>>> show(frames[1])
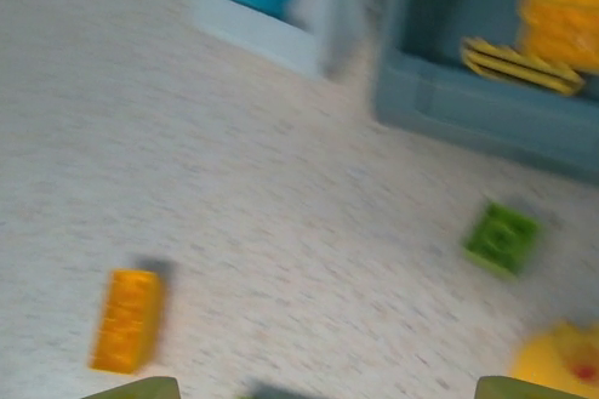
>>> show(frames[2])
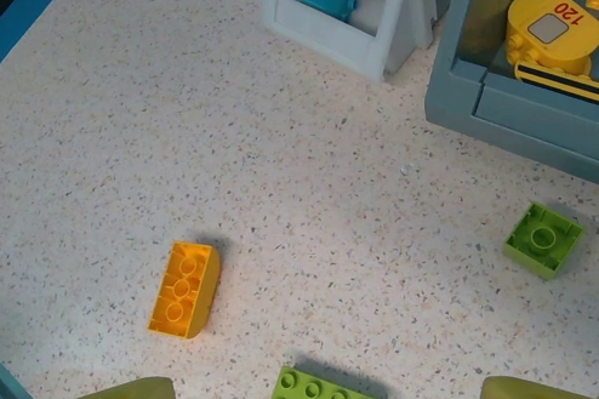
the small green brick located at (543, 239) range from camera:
27.3 cm
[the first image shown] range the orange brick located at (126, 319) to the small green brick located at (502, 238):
22.8 cm
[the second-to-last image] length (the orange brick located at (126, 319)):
6.4 cm
